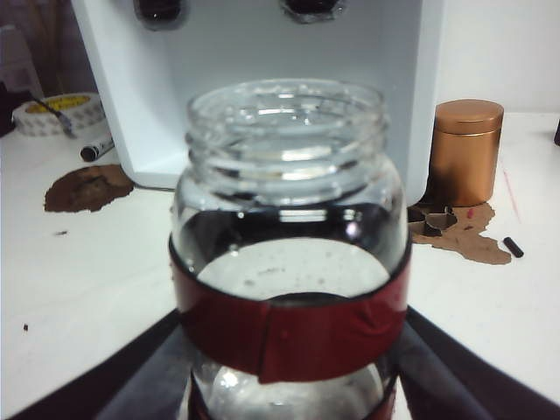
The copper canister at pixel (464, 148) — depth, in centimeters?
28 centimeters
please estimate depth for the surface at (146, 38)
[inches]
13 inches
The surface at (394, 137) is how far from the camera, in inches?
11 inches
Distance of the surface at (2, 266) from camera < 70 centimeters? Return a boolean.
true
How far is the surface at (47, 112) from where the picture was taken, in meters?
0.54 meters
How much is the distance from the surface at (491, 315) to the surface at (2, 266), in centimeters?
31 centimeters
